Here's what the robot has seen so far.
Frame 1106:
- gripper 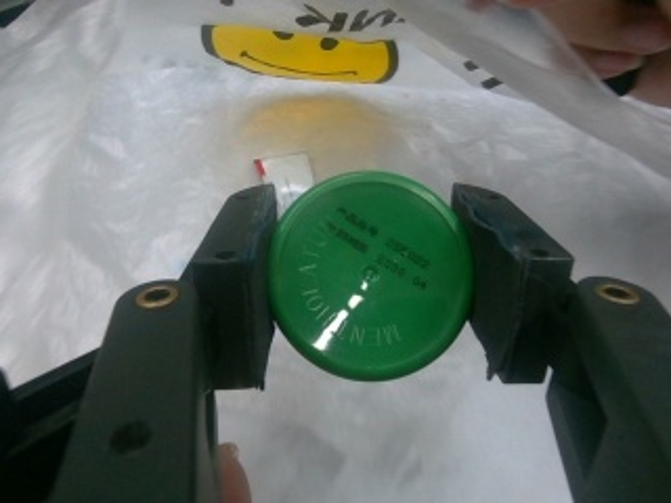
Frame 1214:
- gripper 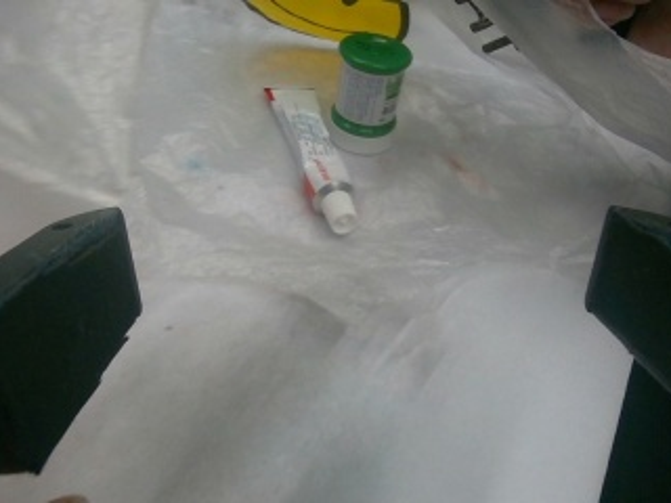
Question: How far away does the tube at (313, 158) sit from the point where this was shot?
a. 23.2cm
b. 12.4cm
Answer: a

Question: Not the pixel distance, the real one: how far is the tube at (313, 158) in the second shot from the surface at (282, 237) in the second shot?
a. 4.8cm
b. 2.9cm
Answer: a

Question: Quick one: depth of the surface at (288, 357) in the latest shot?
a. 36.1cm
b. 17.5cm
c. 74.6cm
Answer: b

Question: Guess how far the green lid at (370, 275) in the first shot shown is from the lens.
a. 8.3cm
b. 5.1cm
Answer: a

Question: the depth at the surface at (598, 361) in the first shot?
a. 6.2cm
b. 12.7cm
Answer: a

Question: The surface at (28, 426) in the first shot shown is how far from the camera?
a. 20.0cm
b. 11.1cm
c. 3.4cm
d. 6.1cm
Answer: d

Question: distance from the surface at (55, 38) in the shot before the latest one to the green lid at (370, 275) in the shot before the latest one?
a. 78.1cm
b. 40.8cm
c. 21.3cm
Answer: b

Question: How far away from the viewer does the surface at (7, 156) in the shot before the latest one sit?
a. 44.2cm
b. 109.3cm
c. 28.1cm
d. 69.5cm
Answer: c

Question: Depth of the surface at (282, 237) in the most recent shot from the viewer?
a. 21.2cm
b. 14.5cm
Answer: a

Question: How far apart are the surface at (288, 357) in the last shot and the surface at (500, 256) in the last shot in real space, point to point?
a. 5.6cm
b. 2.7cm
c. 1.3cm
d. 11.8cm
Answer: d

